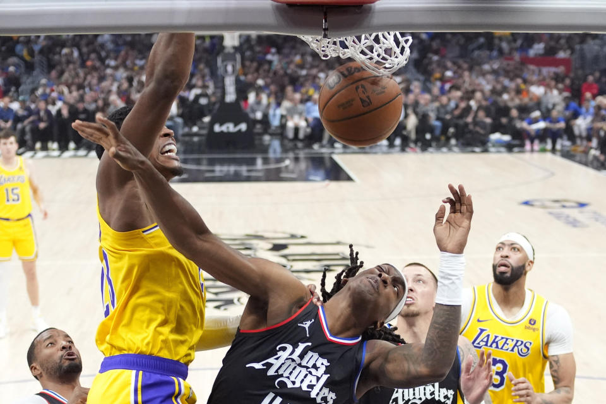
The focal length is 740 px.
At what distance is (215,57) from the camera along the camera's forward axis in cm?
2347

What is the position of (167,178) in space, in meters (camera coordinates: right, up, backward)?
(-0.57, 0.10, -3.13)

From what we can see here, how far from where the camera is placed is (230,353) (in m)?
2.93

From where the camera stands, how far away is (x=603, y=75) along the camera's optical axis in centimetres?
2173

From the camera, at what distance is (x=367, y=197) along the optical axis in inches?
497

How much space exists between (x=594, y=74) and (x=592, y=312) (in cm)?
1543

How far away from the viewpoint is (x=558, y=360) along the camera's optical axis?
4379 mm

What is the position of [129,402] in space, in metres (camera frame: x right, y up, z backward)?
(-0.67, -0.78, -2.89)

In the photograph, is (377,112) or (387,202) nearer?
(377,112)

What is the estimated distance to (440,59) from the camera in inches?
935

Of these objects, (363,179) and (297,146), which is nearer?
(363,179)

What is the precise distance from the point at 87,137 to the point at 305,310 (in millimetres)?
1095

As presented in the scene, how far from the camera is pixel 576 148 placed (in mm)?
18047

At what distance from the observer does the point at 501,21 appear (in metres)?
2.46

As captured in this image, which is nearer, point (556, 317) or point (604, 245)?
point (556, 317)

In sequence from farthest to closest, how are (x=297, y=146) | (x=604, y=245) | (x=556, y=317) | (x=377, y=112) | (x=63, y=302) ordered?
1. (x=297, y=146)
2. (x=604, y=245)
3. (x=63, y=302)
4. (x=556, y=317)
5. (x=377, y=112)

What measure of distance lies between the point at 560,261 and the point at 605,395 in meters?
3.67

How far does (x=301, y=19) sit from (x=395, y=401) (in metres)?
2.11

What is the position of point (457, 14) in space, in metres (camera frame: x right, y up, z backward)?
(0.51, 0.61, -2.44)

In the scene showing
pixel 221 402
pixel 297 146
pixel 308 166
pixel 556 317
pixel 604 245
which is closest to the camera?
pixel 221 402

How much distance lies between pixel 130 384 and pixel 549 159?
15288mm

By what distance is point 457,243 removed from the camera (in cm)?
275

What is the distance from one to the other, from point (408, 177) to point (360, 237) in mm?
4735
